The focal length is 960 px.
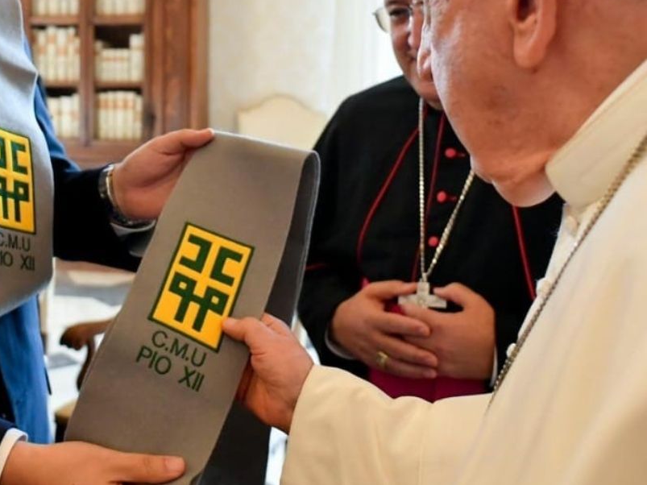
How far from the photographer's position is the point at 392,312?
1642 millimetres

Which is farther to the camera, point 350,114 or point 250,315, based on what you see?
point 350,114

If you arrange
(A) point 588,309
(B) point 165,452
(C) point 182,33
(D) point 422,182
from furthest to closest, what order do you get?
(C) point 182,33, (D) point 422,182, (B) point 165,452, (A) point 588,309

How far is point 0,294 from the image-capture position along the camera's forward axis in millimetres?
1173

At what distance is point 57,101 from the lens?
4.87 meters

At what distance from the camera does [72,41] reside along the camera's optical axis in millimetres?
4817

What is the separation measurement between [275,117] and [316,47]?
0.43 m

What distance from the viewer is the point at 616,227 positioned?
78cm

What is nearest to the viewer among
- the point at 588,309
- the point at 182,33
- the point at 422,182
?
the point at 588,309

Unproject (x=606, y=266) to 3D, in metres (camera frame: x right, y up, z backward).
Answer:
(0.21, -0.02, -0.75)

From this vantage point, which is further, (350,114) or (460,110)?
(350,114)

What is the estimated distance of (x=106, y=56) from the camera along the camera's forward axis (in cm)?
480

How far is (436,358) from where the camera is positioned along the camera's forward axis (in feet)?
5.20

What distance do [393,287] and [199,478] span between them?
568mm

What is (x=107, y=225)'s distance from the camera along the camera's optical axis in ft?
4.69

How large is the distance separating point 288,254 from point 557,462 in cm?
66

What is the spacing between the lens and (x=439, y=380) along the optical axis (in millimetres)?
1655

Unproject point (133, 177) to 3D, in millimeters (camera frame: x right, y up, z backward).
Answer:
(-277, 95, -1378)

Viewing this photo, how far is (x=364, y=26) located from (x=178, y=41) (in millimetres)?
933

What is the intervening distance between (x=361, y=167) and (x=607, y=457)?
1.23 meters

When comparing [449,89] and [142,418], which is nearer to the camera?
[449,89]

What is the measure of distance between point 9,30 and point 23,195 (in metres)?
0.28

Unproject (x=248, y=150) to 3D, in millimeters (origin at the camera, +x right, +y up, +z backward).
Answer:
(-99, 122, -1256)
